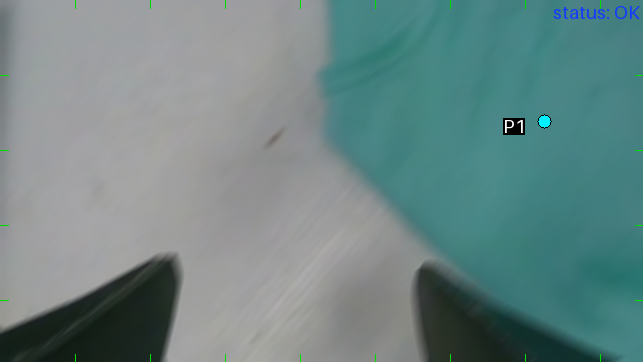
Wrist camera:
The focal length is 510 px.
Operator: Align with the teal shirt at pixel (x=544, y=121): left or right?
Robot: Right.
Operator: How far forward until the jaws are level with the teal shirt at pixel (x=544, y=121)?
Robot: 5.7 inches.
